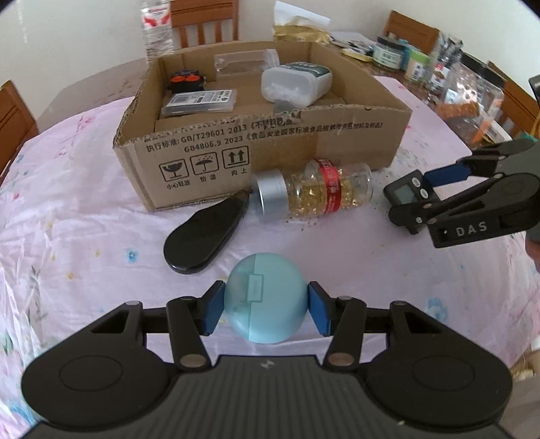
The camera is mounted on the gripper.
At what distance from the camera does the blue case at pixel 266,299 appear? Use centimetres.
13.6
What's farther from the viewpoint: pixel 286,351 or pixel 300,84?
pixel 300,84
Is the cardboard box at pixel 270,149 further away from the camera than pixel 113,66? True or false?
false
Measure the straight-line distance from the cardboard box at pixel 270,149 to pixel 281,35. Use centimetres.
43.6
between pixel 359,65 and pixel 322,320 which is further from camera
pixel 359,65
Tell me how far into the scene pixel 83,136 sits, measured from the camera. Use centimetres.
27.8
